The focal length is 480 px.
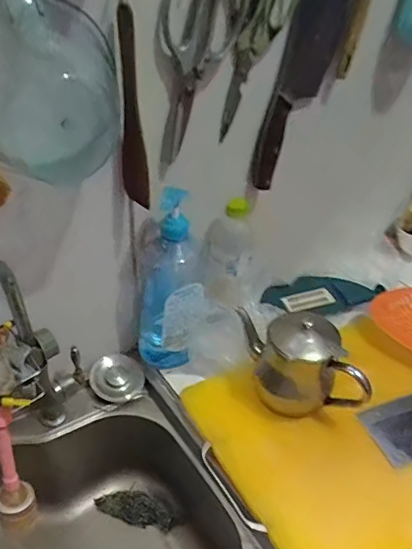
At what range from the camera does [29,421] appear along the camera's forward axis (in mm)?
676

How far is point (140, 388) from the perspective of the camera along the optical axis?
28.87 inches

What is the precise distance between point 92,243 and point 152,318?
142mm

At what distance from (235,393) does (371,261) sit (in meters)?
0.398

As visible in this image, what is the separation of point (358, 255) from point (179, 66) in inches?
19.02

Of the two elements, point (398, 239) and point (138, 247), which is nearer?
point (138, 247)

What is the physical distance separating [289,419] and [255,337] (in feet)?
0.400

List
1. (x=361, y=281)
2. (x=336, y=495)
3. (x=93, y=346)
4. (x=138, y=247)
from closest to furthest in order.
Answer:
(x=336, y=495) < (x=138, y=247) < (x=93, y=346) < (x=361, y=281)

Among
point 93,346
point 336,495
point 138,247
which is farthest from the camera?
point 93,346

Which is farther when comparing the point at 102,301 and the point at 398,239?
the point at 398,239

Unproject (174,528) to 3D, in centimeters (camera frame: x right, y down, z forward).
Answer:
(-4.6, 39.3, 70.0)

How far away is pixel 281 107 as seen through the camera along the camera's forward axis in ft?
2.252

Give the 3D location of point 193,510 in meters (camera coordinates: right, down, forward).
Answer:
(-0.017, 0.353, 0.686)

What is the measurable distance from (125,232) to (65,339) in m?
0.214

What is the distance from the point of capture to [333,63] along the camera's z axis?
712mm

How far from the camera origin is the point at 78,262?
686 millimetres

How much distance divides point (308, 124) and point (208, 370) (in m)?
0.421

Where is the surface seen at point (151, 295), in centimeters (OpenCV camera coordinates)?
(-8.0, 3.2, 70.3)

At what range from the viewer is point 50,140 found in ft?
1.741

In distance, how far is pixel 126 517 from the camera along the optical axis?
71.8 cm

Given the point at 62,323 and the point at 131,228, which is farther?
the point at 62,323

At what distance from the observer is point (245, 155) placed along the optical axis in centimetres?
70.3

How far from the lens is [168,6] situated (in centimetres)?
55.1
